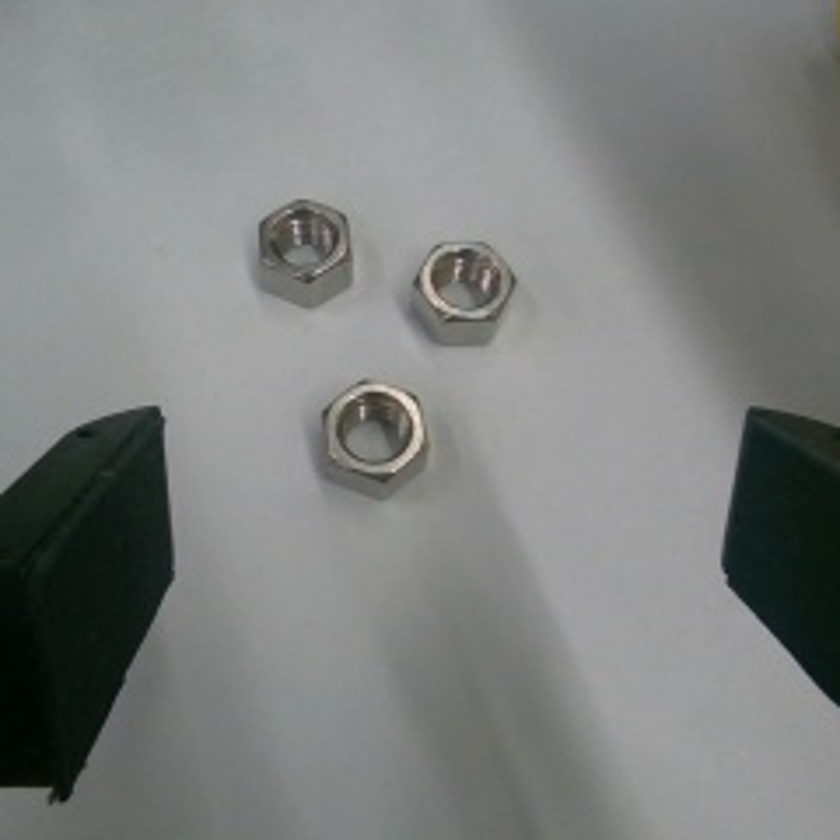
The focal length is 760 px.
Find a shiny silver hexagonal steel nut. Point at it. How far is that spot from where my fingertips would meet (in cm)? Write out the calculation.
Where the fingertips would meet: pixel (437, 463), depth ≈ 11.2 cm
Shiny silver hexagonal steel nut: pixel (463, 285), depth ≈ 17.8 cm
Ahead = object depth - fingertip depth = 17.8 - 11.2 = 6.6 cm
Right of the fingertips ≈ 1.2 cm
Down from the fingertips ≈ -3.8 cm
Total distance = sqrt(ahead^2 + right^2 + down^2) = sqrt(6.6^2 + 1.2^2 + (-3.8)^2) = 7.7 cm
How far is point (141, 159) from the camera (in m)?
0.194
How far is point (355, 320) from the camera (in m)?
0.177
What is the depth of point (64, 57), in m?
0.208
